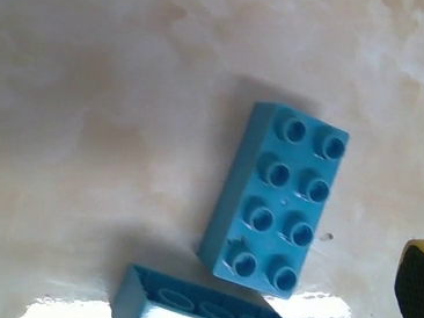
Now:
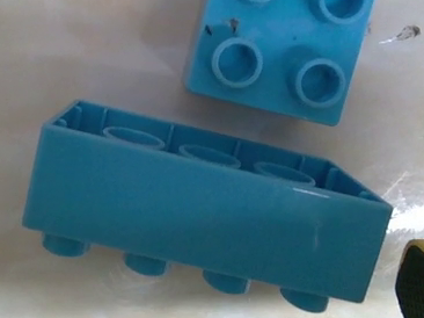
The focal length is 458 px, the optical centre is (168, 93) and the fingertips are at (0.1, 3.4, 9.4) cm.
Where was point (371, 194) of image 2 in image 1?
out of view
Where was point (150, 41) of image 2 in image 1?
[180, 228]
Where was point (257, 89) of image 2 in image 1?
[252, 279]
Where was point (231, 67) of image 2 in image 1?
[241, 268]
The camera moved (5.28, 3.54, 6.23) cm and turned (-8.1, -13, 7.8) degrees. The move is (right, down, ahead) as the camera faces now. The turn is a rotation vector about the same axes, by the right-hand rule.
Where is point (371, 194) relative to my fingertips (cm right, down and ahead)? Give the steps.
Same point in image 1: out of view, so can't triangulate
Depth by eye ≈ 8.6 cm
Right of the camera = (x − centre x) × depth / focal length = (371 − 168) × 8.6 / 458 = 3.8 cm
Down from the camera = (y − centre y) × depth / focal length = (194 − 93) × 8.6 / 458 = 1.9 cm
Offset = (right, down, depth) − fingertips = (3.8, 1.9, 8.6) − (0.1, 3.4, 9.4) = (3.7, -1.5, -0.8) cm
Is that point where the fingertips would close? maybe
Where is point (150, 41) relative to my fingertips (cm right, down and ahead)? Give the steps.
Same point in image 1: (180, 228)
Lens distortion: small
With the camera's turn undone = (180, 228) rotated by (8.1, 13, -7.8) degrees = (298, 154)
Shift in x = 298 − 150 = 148 px
Pixels from centre = 298 − 168 = 130 px
Depth = (focal length × move right − pixels from centre × move ahead) / shift = (458 × 5.28 − 130 × 6.23) / 148 = (2418.24 − 809.9) / 148 = 1608.34 / 148 = 10.9 cm
Right of the camera = (x − centre x) × depth / focal length = (150 − 168) × 10.9 / 458 = -0.4 cm
Down from the camera = (y − centre y) × depth / focal length = (41 − 93) × 10.9 / 458 = -1.2 cm
Offset = (right, down, depth) − fingertips = (-0.4, -1.2, 10.9) − (0.1, 3.4, 9.4) = (-0.5, -4.6, 1.5) cm
Is that point where the fingertips would close? no
